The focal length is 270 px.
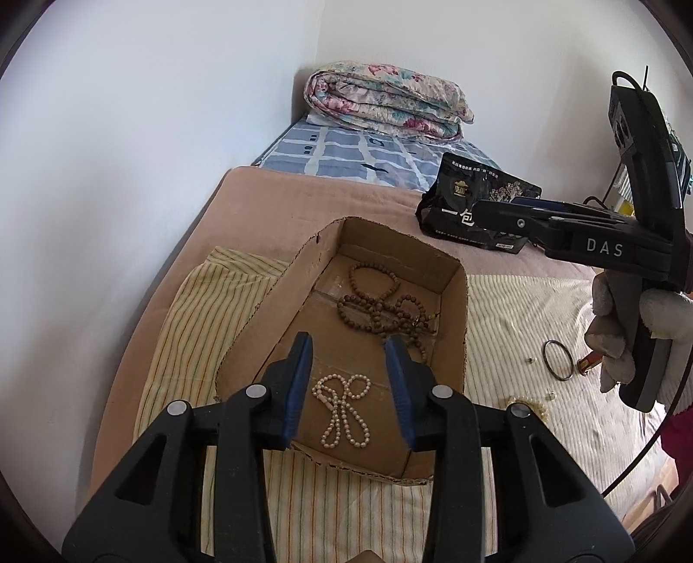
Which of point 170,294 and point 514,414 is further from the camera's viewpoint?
point 170,294

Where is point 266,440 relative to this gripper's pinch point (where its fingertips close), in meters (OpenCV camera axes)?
(-0.022, 0.012, -0.069)

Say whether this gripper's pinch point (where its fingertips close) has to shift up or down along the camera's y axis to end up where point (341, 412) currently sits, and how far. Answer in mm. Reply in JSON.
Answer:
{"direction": "down", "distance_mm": 85}

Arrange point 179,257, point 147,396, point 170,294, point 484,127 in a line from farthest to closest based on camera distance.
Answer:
point 484,127 → point 179,257 → point 170,294 → point 147,396

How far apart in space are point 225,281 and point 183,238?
0.476 feet

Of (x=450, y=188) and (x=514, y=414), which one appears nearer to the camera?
(x=514, y=414)

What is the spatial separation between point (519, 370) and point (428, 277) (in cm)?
17.7

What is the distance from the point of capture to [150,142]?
0.23 meters

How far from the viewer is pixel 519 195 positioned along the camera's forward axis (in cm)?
41.8

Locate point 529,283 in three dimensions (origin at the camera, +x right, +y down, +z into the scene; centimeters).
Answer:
(33.5, 1.8, 41.0)

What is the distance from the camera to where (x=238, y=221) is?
1.294 feet

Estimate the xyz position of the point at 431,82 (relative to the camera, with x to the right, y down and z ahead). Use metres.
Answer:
(0.350, -0.798, 0.870)

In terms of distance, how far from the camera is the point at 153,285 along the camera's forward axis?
0.29m

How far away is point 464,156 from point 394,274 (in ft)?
3.50

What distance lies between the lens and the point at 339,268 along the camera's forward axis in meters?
0.34

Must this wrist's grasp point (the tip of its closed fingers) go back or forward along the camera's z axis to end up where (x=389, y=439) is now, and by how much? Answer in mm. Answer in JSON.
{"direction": "forward", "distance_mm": 70}

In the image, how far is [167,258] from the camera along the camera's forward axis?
1.060 ft

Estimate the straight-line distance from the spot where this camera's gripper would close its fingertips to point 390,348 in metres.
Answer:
0.03

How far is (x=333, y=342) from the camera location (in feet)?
0.87

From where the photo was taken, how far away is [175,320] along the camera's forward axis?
0.24m

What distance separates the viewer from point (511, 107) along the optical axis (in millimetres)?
1254

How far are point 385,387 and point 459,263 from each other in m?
0.17

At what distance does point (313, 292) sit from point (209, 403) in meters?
0.17

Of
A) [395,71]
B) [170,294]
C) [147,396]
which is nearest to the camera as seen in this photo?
[147,396]

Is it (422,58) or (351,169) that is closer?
(351,169)

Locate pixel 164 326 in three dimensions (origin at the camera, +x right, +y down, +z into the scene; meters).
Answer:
(-0.198, 0.057, 0.236)

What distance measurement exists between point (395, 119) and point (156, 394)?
3.877 ft
